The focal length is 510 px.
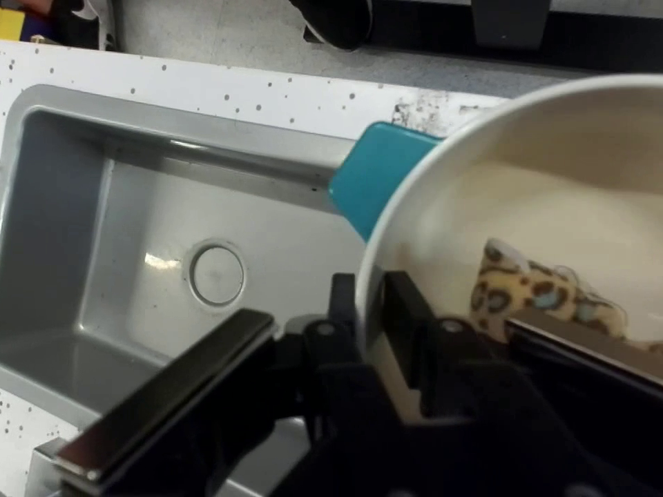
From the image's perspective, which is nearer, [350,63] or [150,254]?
[150,254]

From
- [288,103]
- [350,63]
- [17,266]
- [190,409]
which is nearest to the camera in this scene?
[190,409]

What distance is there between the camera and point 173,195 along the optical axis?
1.181 ft

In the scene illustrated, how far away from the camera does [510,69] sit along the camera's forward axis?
2.531 feet

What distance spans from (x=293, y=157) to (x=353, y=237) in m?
0.086

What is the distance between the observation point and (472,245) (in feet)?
0.589

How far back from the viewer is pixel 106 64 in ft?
0.931

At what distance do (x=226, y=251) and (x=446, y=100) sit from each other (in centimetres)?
18.6

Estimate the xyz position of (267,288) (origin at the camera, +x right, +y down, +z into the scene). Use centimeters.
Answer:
(-4.3, 2.7, 33.8)

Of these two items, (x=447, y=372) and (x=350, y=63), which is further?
(x=350, y=63)

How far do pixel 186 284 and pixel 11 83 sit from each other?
17.1 cm

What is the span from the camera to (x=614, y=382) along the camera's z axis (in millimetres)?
110

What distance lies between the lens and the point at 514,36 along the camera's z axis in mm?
684

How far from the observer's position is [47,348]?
33.9cm

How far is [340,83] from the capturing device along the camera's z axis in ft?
0.793

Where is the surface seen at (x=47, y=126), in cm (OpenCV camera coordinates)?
(-18.4, -7.9, 31.5)

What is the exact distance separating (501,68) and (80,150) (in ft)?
2.091

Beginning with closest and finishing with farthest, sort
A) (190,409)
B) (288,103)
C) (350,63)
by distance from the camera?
(190,409) < (288,103) < (350,63)

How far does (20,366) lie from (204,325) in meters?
0.119

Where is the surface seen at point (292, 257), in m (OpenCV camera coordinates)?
(-0.026, 0.006, 0.333)

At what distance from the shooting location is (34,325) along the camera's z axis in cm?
34.0
